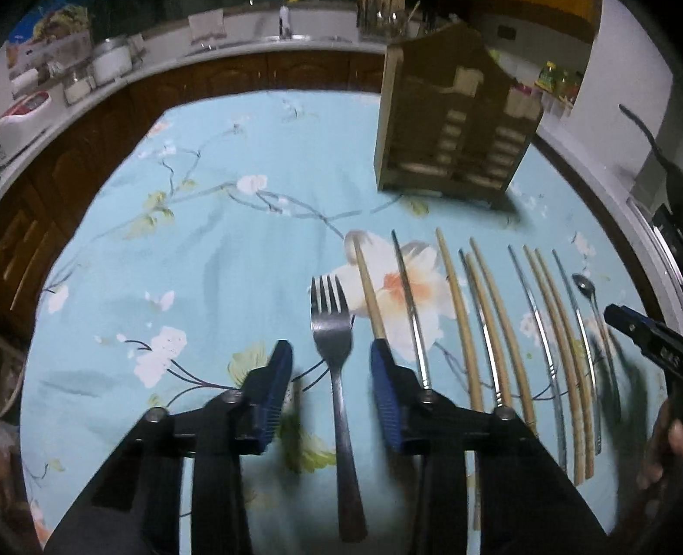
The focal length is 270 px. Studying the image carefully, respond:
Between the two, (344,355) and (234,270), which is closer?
(344,355)

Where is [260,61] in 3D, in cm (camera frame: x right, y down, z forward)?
(-33.2, -92.1, 82.7)

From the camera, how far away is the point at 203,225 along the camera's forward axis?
0.206m

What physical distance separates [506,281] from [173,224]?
11.77 inches

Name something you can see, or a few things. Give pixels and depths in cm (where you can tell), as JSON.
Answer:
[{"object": "steel fork", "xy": [337, 341], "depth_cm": 15.9}, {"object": "pale counter", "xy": [254, 41]}, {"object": "wooden utensil holder", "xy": [451, 124], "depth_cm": 19.0}, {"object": "floral blue tablecloth", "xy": [211, 254], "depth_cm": 18.9}]

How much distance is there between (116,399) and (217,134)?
34.4cm

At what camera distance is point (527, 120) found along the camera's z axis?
0.553 feet

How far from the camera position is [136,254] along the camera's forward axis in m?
0.181

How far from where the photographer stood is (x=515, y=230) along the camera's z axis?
246 mm

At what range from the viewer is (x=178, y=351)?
143mm

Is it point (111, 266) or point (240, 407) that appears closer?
point (240, 407)

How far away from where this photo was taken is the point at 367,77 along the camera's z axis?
0.948 m

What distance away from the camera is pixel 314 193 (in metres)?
0.239

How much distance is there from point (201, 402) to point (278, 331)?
0.217ft

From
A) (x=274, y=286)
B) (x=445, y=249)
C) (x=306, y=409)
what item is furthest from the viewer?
(x=445, y=249)

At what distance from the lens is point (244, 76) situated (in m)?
0.869

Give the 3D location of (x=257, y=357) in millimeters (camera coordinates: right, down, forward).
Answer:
(-50, 47, 149)

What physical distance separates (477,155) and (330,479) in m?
0.280
